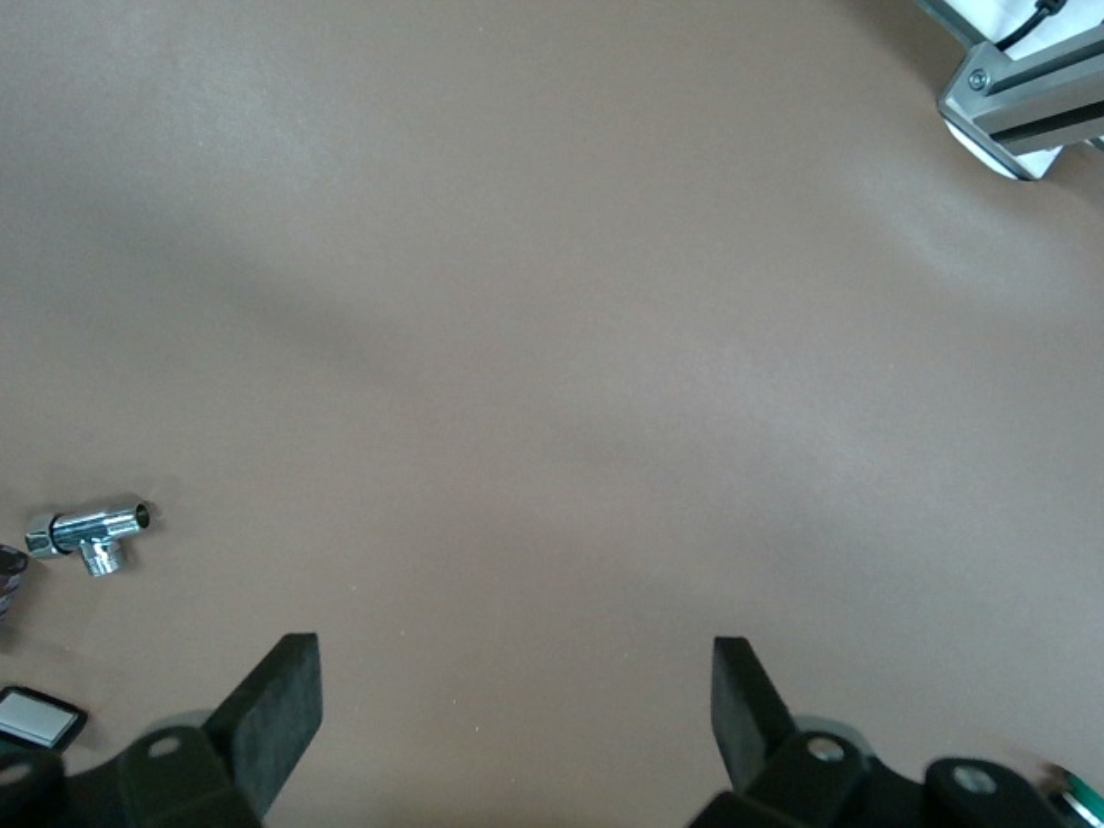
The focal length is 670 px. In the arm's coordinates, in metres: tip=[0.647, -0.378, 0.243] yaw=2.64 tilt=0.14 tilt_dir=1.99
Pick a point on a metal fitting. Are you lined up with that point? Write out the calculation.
Metal fitting: at (90, 533)
Spot straight below the gripper: (493, 454)
Error right in the image ≈ -0.228 m
Error up in the image ≈ -0.031 m
Image right, in the arm's axes = (cos(yaw), sin(yaw)) = (cos(2.64), sin(2.64)) = (-0.877, 0.481)
Image up, in the arm's axes = (-sin(yaw), cos(yaw)) = (-0.481, -0.877)
Move = error right × image right + error up × image up = -0.228 × (-0.877, 0.481) + (-0.031) × (-0.481, -0.877) = (0.215, -0.082) m
Goal = tip + move = (0.647, -0.378) + (0.215, -0.082) = (0.862, -0.460) m
Distance to move = √(0.215² + (-0.082)²) = 0.230 m
Lined up (within 0.02 m)? 0.230 ≥ 0.02, so no
